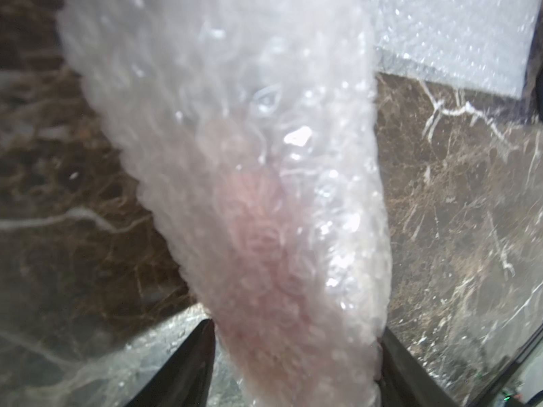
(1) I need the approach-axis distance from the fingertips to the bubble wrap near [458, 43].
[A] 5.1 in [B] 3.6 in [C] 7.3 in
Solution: [A] 5.1 in
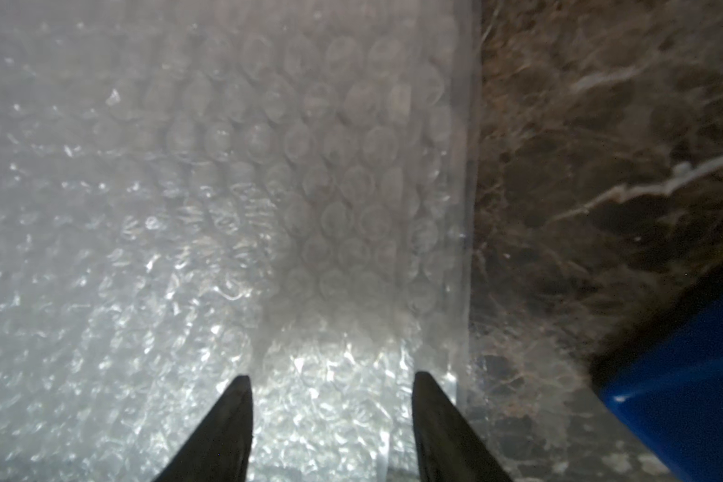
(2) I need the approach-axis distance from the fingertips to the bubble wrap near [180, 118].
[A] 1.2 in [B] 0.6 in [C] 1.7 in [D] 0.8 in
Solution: [A] 1.2 in
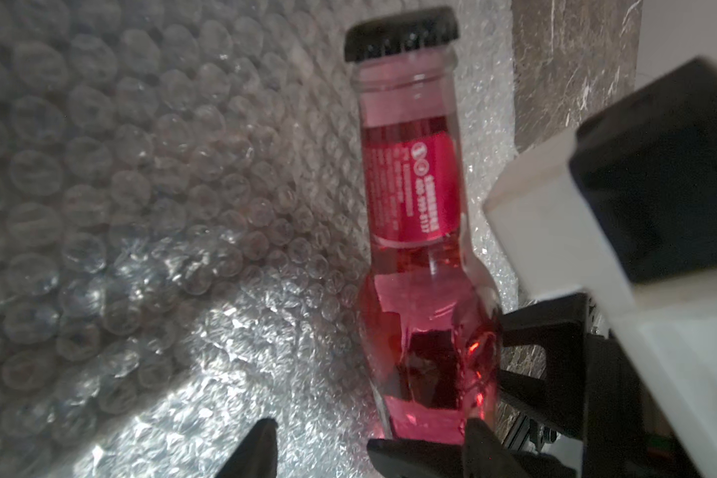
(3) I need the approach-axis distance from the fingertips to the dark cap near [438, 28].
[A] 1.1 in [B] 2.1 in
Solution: [A] 1.1 in
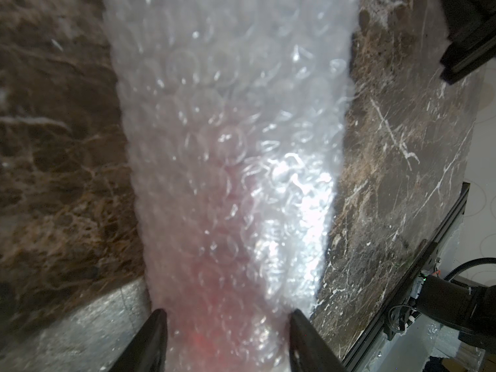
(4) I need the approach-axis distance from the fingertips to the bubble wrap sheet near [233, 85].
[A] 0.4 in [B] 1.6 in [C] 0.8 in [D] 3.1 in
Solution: [A] 0.4 in
